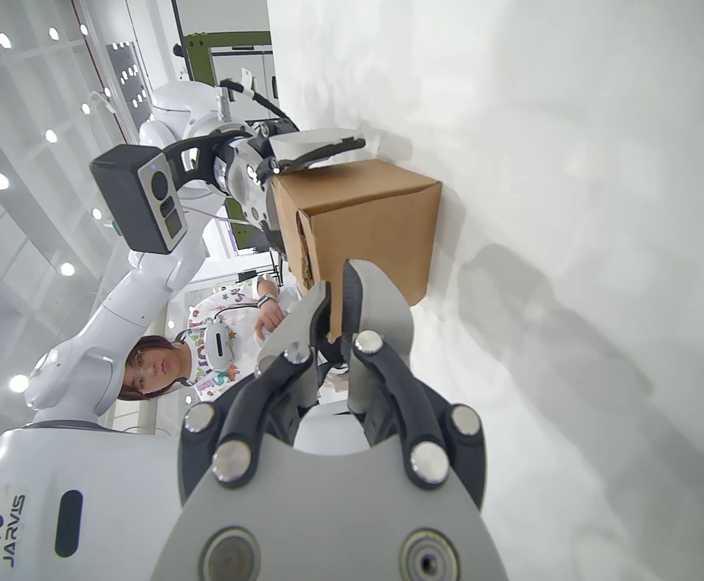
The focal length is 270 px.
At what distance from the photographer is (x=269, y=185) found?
0.20 meters

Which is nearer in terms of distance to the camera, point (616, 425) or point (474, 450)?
point (474, 450)

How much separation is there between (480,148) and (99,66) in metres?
6.89

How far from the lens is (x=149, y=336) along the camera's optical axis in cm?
79.0

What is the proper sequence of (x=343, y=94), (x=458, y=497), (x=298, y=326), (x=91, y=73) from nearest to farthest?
(x=458, y=497)
(x=298, y=326)
(x=343, y=94)
(x=91, y=73)

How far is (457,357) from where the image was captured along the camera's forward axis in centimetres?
16.9

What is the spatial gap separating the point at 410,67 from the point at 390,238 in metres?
0.09

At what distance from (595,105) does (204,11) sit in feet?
5.04

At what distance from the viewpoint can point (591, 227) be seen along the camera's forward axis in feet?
0.26

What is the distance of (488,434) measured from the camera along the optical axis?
0.515 feet

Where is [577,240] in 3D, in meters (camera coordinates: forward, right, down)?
(0.085, 0.077, -0.012)

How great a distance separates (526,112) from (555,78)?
13mm

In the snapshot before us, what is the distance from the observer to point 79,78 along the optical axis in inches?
152.24

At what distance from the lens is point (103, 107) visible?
4388 millimetres

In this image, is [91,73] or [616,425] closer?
[616,425]

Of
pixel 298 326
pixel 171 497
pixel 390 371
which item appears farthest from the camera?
pixel 171 497

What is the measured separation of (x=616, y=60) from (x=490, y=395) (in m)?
0.15

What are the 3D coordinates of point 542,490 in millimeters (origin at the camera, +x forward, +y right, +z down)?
(123, 99, 110)

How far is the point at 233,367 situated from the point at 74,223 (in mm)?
5094

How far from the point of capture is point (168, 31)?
12.068ft

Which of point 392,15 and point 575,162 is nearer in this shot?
point 575,162

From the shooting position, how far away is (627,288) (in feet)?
0.24

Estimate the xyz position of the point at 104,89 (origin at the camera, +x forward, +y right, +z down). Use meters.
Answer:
(4.332, -4.468, -3.387)
